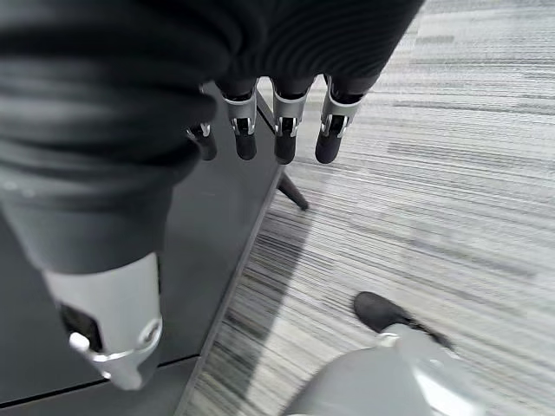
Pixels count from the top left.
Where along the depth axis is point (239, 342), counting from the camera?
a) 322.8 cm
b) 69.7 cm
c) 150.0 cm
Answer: b
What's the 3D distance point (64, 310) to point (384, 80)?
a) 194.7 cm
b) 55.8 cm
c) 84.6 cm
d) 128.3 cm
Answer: c
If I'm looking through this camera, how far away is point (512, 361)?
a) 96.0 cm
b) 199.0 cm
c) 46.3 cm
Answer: c
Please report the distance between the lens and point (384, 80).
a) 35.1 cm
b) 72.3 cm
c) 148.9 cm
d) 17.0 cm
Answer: b
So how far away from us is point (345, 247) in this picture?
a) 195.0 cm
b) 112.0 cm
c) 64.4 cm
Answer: c
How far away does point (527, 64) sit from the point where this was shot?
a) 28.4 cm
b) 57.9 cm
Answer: b
